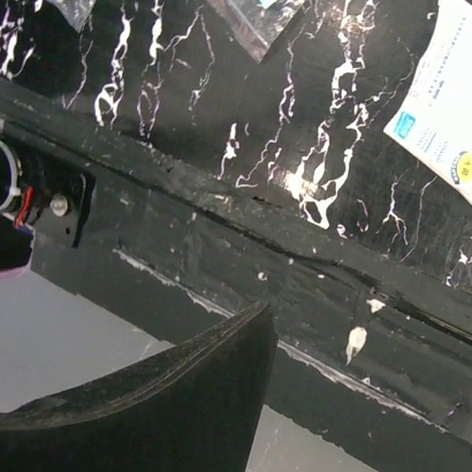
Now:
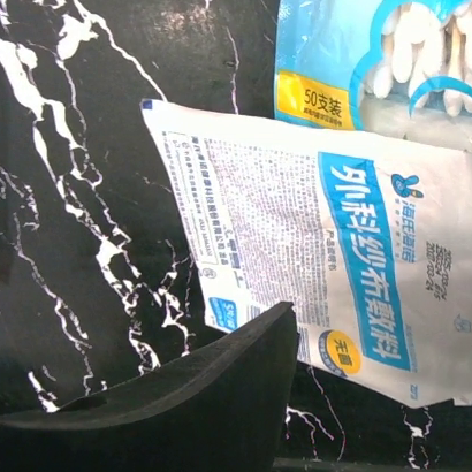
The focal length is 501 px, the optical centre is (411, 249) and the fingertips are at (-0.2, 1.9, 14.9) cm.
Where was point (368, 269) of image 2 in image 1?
out of view
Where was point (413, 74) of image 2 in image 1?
out of view
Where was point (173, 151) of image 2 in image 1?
[447, 20]
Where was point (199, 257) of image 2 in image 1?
[417, 82]
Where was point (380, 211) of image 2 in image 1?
out of view
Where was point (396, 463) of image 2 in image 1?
[437, 276]
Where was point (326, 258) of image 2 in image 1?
out of view
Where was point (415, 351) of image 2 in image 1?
out of view
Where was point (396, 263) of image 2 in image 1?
out of view
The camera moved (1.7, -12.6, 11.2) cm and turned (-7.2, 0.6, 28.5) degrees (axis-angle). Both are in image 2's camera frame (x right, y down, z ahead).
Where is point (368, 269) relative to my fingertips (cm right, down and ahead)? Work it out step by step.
Match in image 1: out of view, so can't triangulate
Estimated depth ≈ 14.9 cm
Right of the camera = (x - centre x) · depth / focal length = (368 - 411) · 14.9 / 501 = -1.3 cm
Down from the camera = (y - centre y) · depth / focal length = (269 - 249) · 14.9 / 501 = 0.6 cm
From the fingertips = (right, down, depth) - fingertips = (-1.3, 0.6, 14.9) - (-0.2, 1.9, 14.9) = (-1.1, -1.3, 0.0) cm
Between the fingers? maybe
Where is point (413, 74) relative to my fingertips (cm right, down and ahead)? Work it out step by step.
Match in image 1: out of view, so can't triangulate
Estimated depth ≈ 13.2 cm
Right of the camera = (x - centre x) · depth / focal length = (413 - 411) · 13.2 / 501 = 0.1 cm
Down from the camera = (y - centre y) · depth / focal length = (74 - 249) · 13.2 / 501 = -4.6 cm
From the fingertips = (right, down, depth) - fingertips = (0.1, -4.6, 13.2) - (-0.2, 1.9, 14.9) = (0.3, -6.5, -1.7) cm
Between the fingers? no
